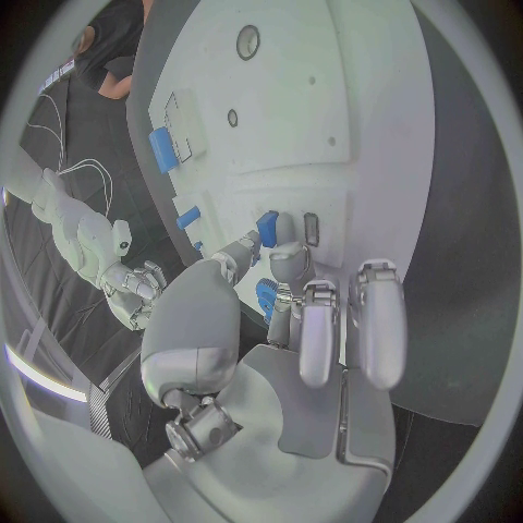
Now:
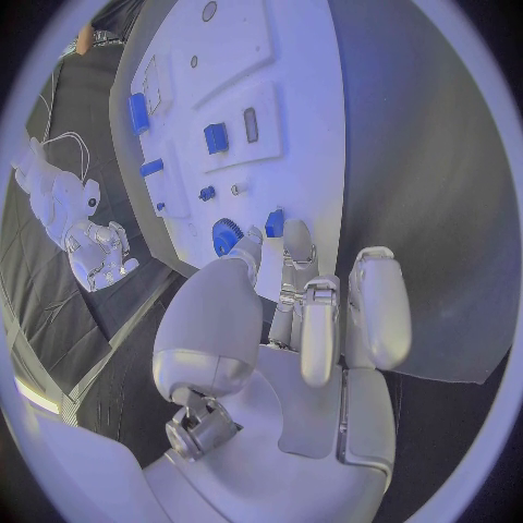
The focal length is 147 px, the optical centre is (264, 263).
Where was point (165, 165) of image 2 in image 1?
[202, 213]
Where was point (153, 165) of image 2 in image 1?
[189, 215]
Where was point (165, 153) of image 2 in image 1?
[201, 202]
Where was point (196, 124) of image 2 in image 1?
[240, 193]
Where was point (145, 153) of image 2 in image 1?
[176, 188]
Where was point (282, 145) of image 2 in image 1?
[340, 256]
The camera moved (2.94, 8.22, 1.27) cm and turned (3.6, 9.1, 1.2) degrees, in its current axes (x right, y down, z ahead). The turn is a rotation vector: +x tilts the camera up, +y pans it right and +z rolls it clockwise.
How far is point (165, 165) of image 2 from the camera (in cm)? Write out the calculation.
In image 1: (202, 213)
Lens distortion: too large to triangulate
Depth by eye ≈ 19.0 cm
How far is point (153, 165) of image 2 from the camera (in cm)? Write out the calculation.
In image 1: (189, 215)
Lens distortion: too large to triangulate
Depth by eye ≈ 17.6 cm
